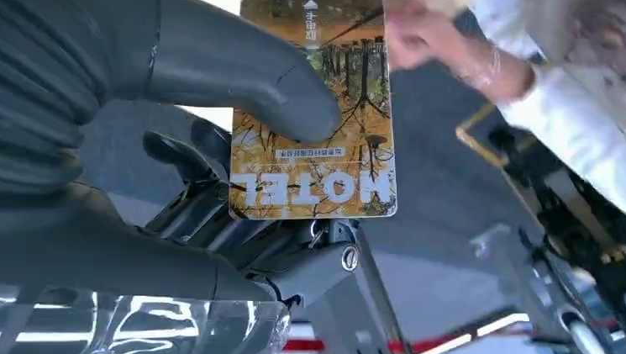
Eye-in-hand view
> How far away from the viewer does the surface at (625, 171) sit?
55 centimeters.
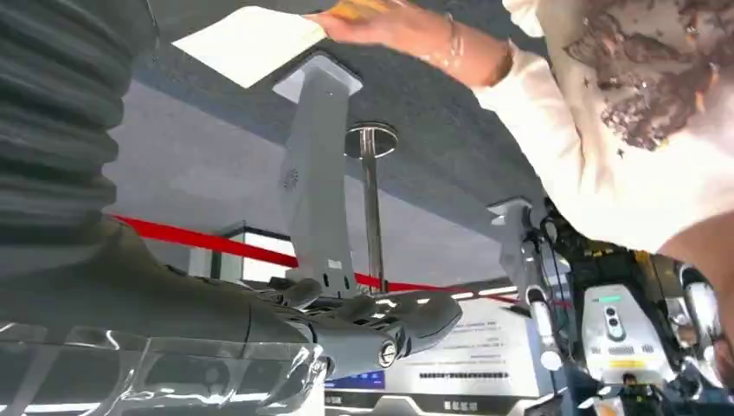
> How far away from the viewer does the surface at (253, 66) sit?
56 centimeters.
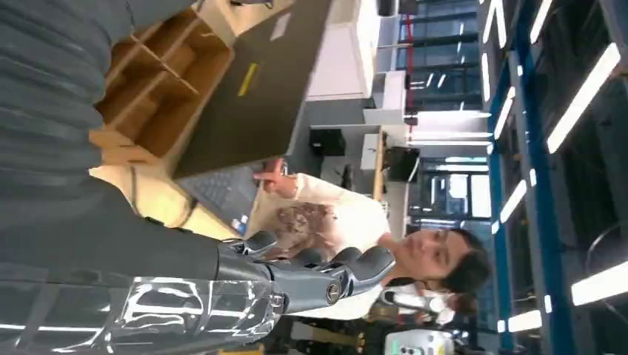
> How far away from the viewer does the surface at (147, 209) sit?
48 centimeters.
